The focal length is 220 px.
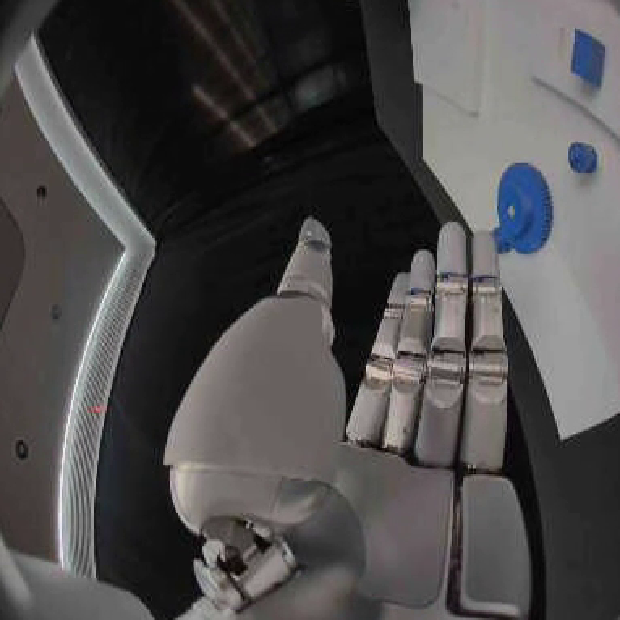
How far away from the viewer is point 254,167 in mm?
1287

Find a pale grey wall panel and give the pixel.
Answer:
(10,335)

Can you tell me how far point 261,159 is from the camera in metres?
1.247

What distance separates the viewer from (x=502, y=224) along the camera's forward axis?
0.489ft

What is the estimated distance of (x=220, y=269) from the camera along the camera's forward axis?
1154mm

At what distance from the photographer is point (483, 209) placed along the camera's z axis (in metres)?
0.193

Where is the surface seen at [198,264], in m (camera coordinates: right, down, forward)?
(-0.698, -0.227, 1.278)

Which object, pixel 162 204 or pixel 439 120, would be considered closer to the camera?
pixel 439 120

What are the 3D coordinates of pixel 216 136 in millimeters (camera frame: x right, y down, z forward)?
(-596, -849, 1150)

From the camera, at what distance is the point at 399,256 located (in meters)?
0.766

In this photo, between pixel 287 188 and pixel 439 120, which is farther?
pixel 287 188

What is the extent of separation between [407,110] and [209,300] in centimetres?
107.8

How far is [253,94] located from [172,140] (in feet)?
1.995

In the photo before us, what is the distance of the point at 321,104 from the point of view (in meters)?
1.002

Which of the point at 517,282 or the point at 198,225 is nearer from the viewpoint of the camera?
the point at 517,282

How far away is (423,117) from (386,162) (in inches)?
31.92

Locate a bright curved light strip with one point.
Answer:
[99,368]

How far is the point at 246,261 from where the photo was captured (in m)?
1.084

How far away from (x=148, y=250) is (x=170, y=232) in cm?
25.4
